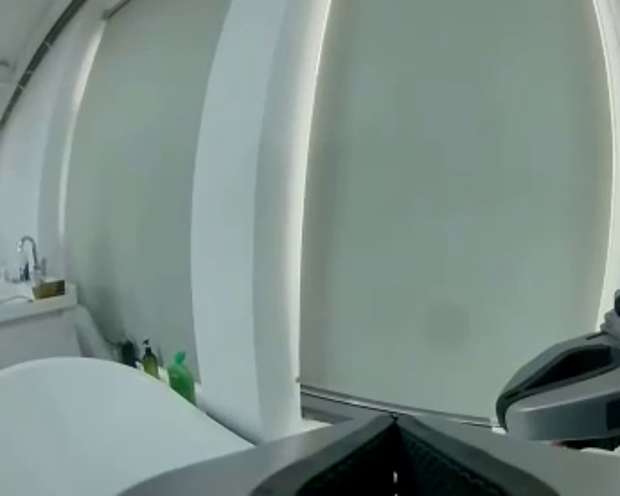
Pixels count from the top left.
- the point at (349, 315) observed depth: 65.6 centimetres.
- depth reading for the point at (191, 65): 93.6 centimetres.
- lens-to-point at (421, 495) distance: 6.8 centimetres.
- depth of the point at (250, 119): 60.7 centimetres.
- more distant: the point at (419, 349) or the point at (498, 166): The point at (419, 349).
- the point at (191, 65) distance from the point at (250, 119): 59.2 centimetres.
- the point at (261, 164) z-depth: 60.4 centimetres.
